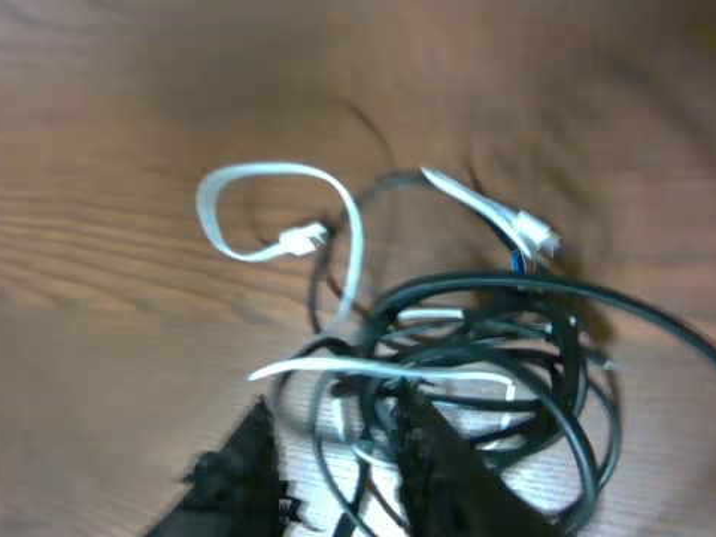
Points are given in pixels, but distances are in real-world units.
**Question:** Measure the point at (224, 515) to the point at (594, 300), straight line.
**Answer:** ~22.2 cm

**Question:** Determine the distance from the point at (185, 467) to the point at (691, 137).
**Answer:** ~34.5 cm

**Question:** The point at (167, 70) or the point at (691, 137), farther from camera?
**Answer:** the point at (167, 70)

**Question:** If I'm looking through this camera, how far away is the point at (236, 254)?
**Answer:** ~30.2 cm

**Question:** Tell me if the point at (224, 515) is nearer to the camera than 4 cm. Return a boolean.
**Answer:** false

